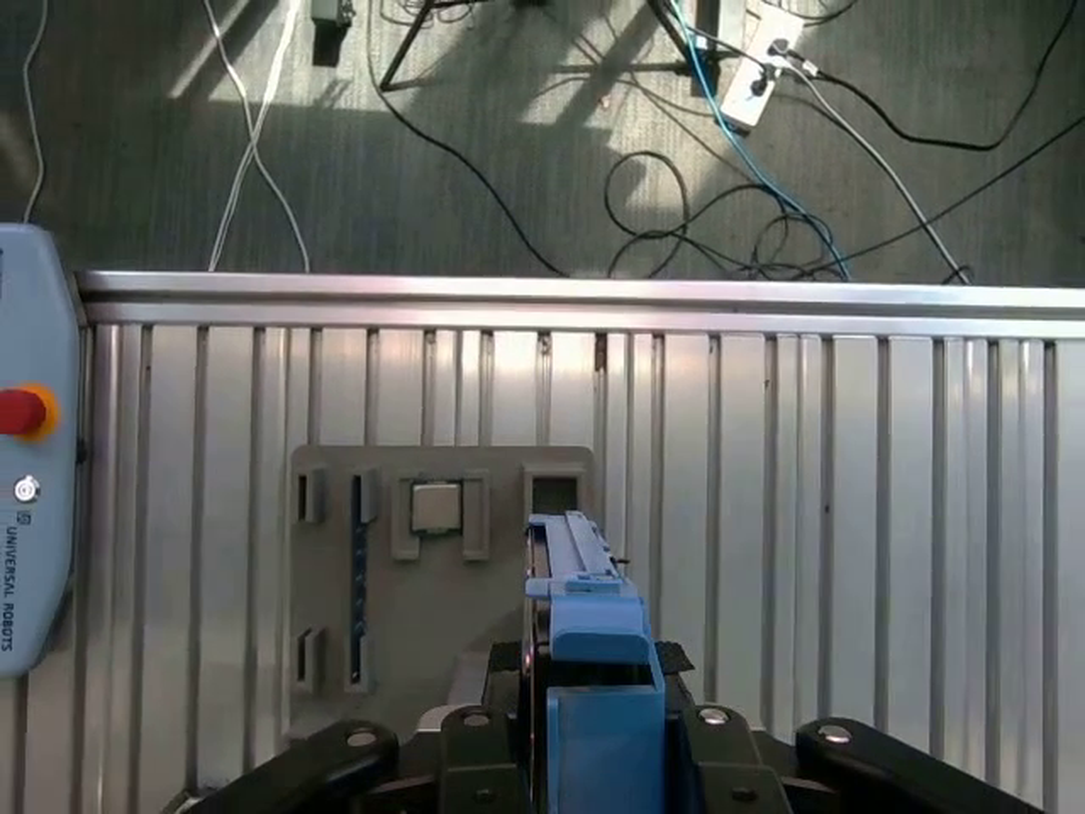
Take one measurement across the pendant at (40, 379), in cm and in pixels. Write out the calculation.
Real size ≈ 28.1 cm
Opposite edges: (40, 229), (40, 657)
Apparent size = 657 - 229 = 428 px
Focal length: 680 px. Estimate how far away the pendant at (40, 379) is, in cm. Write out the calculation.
Depth = focal length · real size / apparent size = 680 · 28.1 / 428 = 44.6 cm
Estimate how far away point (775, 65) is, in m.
1.31
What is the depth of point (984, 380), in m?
0.47
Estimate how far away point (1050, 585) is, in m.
0.47
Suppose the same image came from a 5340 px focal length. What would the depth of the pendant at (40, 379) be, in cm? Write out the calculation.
Depth = focal length · real size / apparent size = 5340 · 28.1 / 428 = 350.6 cm
